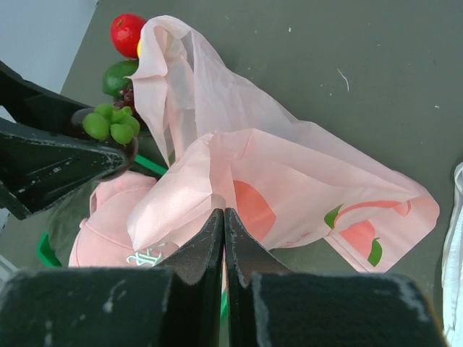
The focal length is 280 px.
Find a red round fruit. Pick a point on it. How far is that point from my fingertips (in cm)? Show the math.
Where the fingertips would meet: pixel (224, 214), depth: about 14.9 cm
Red round fruit: pixel (126, 27), depth: about 50.5 cm
Ahead = object depth - fingertip depth = 50.5 - 14.9 = 35.6 cm
Right of the fingertips: about -18.6 cm
Down from the fingertips: about -28.8 cm
Total distance = sqrt(ahead^2 + right^2 + down^2) = sqrt(35.6^2 + (-18.6)^2 + (-28.8)^2) = 49.4 cm
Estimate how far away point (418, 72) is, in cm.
36.6
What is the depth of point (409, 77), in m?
0.370
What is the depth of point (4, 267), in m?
0.634
